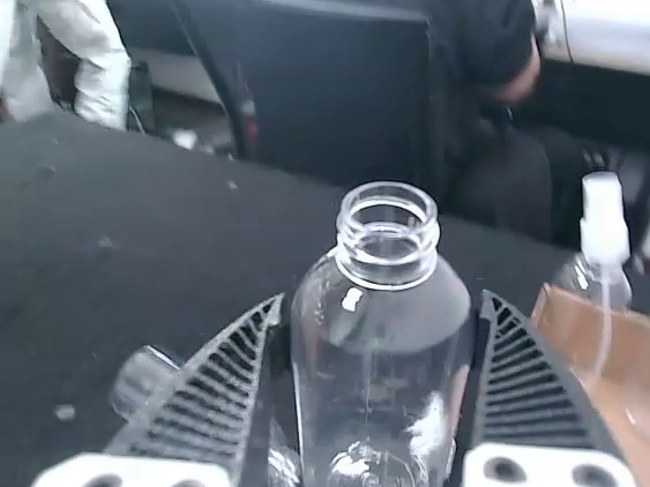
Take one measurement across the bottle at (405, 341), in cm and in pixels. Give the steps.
Physical span ≈ 4.3 cm
Edges: (291, 341), (472, 341)
Span in the image = 472 - 291 = 181 px
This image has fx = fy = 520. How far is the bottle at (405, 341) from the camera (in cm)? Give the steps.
Depth = focal length × physical span / span in the image = 520 × 4.3 / 181 = 12.4 cm
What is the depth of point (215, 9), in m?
0.742
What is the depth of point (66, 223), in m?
0.443
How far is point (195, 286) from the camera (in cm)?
38.6
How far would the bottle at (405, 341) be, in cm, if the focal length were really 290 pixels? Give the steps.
Depth = focal length × physical span / span in the image = 290 × 4.3 / 181 = 6.9 cm
